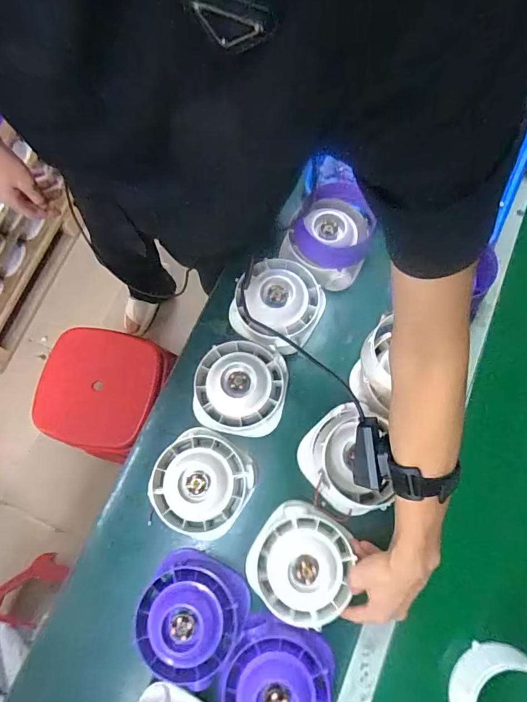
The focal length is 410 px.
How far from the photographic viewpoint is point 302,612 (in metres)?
0.52

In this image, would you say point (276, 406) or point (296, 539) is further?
point (276, 406)

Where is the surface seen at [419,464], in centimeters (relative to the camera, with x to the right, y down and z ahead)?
(13.9, 10.1, 36.5)

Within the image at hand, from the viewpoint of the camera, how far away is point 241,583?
0.56 m

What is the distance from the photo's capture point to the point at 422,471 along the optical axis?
36.8cm

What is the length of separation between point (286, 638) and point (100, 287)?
1217 mm

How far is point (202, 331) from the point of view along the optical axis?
0.67 metres

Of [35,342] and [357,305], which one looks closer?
[357,305]

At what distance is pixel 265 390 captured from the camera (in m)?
0.59

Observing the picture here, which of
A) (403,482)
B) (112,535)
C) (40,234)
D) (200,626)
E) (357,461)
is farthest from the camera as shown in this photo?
(40,234)

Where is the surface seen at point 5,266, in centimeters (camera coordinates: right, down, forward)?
(-81.5, -26.6, 130.0)

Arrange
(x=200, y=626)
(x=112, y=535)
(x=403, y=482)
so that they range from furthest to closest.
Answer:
(x=112, y=535) > (x=200, y=626) > (x=403, y=482)

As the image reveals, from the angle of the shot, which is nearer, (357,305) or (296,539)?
(296,539)

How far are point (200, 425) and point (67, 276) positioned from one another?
3.507ft

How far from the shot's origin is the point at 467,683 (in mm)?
532

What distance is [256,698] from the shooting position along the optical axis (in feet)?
1.58

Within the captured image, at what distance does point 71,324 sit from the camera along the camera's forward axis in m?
1.42

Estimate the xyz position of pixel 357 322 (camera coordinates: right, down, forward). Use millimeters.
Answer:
(151, -46, 658)

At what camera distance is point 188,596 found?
1.736 ft

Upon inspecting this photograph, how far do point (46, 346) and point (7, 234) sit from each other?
38.2cm

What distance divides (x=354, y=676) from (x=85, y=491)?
1094 mm

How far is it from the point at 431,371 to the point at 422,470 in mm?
101

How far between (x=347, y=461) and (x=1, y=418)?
130.8cm
